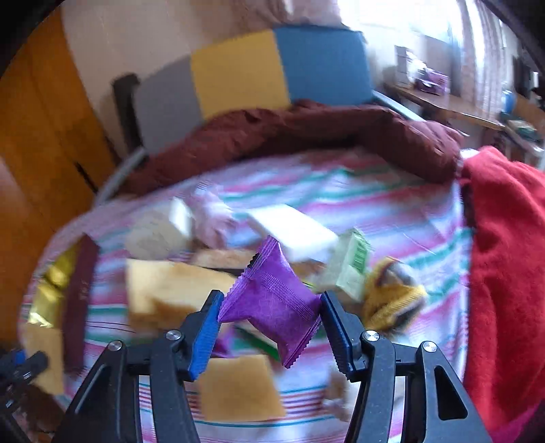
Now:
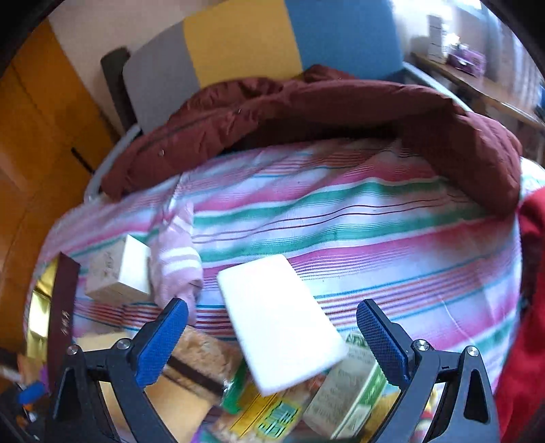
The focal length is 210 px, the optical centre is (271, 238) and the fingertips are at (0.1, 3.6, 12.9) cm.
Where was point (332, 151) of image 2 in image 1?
[315, 155]
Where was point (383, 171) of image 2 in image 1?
[349, 163]
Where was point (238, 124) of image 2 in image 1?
[250, 138]
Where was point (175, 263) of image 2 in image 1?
[215, 209]
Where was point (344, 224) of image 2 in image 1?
[325, 192]
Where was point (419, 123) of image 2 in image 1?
[370, 130]
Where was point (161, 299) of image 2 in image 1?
[204, 232]
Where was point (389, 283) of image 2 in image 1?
[359, 221]
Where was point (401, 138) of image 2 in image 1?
[362, 144]
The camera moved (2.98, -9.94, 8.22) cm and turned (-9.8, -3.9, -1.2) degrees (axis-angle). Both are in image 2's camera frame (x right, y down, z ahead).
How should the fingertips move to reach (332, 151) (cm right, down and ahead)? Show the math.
Same point in image 1: (315, 155)
Lens distortion: small
Corrected for the turn = (315, 155) rotated by (9.8, 3.9, 1.2) degrees = (337, 109)
Parallax in y = 109 - 151 = -42 px
Pixels from centre = 109 - 238 = -129 px
Depth = (focal length * move down - pixels from centre * move ahead) / parallax = (210 * (-9.94) - (-129) * 8.22) / (-42) = (-2087.4 - (-1060.38)) / (-42) = -1027.02 / (-42) = 24.5 cm
Right of the camera ~ 7.9 cm
Down from the camera ~ -11.2 cm
From the fingertips = (right, down, depth) - fingertips = (7.9, -11.2, 24.5) - (0.1, 3.6, 12.9) = (7.8, -14.8, 11.6) cm
If I closed now, would that point be between the fingertips? no
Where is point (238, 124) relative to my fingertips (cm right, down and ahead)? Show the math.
Same point in image 1: (250, 138)
Lens distortion: large, but it mostly cancels out here
Corrected for the turn = (250, 138) rotated by (9.8, 3.9, 1.2) degrees = (266, 90)
Parallax in y = 90 - 124 = -34 px
Pixels from centre = 90 - 238 = -148 px
Depth = (focal length * move down - pixels from centre * move ahead) / parallax = (210 * (-9.94) - (-148) * 8.22) / (-34) = (-2087.4 - (-1216.56)) / (-34) = -870.84 / (-34) = 25.6 cm
Right of the camera ~ -4.5 cm
Down from the camera ~ -15.8 cm
From the fingertips = (right, down, depth) - fingertips = (-4.5, -15.8, 25.6) - (0.1, 3.6, 12.9) = (-4.6, -19.4, 12.7) cm
If I closed now, would that point be between the fingertips? no
